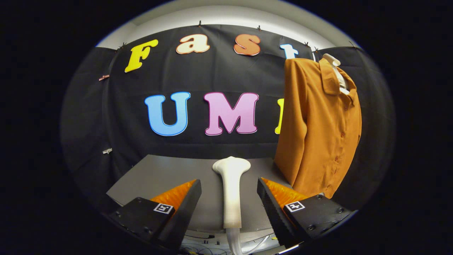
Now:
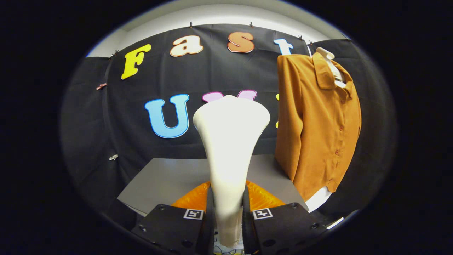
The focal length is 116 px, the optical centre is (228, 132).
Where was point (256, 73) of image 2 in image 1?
[260, 76]
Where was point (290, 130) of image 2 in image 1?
[294, 134]
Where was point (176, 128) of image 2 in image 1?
[174, 126]
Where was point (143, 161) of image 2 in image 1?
[137, 157]
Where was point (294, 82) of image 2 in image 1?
[301, 85]
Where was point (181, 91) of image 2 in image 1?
[183, 88]
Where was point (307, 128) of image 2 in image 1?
[311, 133]
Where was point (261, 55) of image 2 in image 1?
[266, 59]
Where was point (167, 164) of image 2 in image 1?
[162, 162]
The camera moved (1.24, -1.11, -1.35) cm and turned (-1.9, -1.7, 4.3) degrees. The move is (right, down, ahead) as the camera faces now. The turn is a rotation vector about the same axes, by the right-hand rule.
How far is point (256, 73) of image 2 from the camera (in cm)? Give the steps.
Match in image 1: (260, 76)
Lens distortion: too large to triangulate
Estimated depth ≈ 70.9 cm
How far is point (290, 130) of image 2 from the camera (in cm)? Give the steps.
Match in image 1: (294, 134)
Lens distortion: too large to triangulate
Estimated depth ≈ 25.0 cm
